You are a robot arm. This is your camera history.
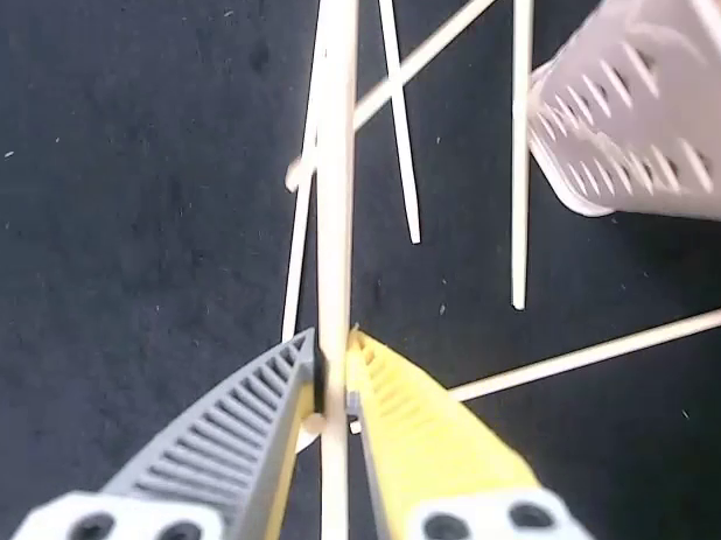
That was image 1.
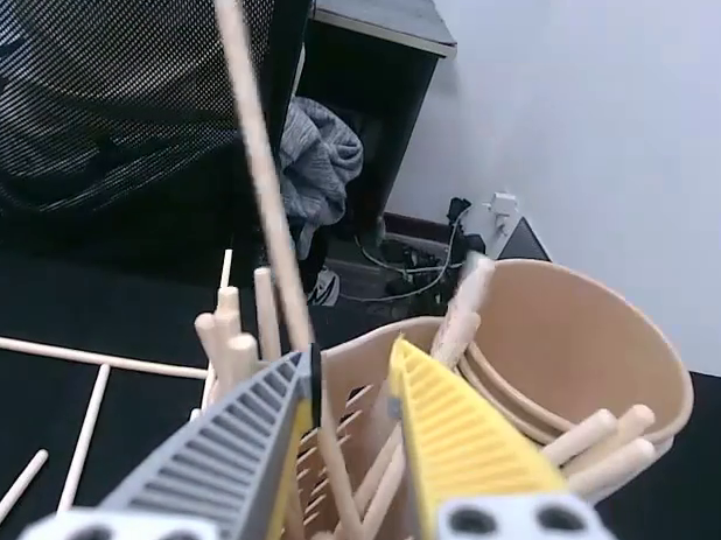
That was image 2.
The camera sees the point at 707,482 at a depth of 392 mm.
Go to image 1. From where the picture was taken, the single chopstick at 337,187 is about 124 mm away.
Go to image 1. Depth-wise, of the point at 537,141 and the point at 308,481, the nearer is the point at 537,141.
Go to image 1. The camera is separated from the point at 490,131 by 254 mm.
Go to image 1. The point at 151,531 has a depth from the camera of 70 mm.
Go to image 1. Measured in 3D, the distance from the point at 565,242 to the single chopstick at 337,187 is 170 mm.
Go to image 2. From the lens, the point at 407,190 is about 1544 mm away.
